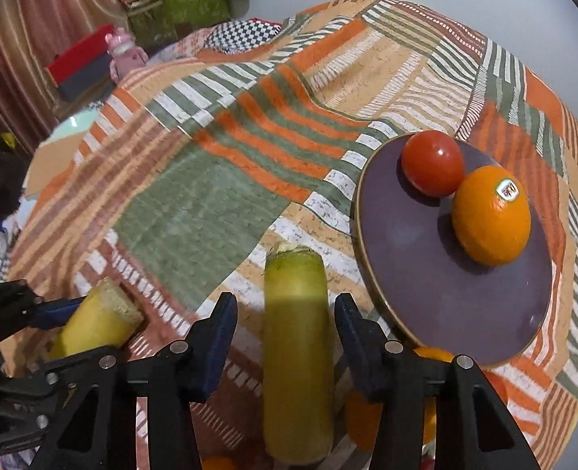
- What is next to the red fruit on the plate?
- an orange fruit
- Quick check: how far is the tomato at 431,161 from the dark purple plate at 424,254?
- 63 mm.
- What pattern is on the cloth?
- patchwork of stripes and small prints
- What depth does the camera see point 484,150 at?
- 192 mm.
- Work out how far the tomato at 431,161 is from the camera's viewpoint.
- 142 mm.
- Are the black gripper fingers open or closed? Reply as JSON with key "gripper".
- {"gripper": "open"}
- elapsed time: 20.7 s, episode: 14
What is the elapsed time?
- The elapsed time is 20.7 s.
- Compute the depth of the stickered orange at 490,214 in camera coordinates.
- 109 mm.
